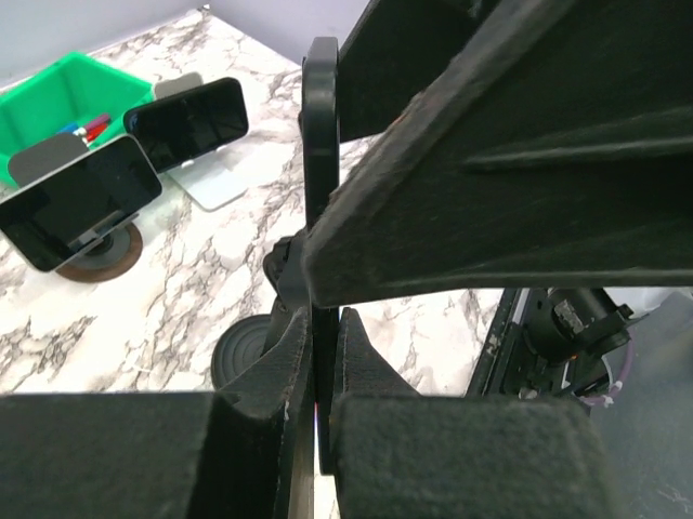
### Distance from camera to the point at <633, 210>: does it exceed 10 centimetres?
no

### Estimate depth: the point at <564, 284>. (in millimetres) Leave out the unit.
77

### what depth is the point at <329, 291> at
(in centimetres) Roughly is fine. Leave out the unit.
8

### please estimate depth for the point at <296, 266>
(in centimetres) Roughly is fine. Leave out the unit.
26

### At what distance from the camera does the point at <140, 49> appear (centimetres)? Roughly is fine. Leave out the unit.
68

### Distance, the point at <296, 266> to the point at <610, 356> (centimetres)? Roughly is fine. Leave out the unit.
52

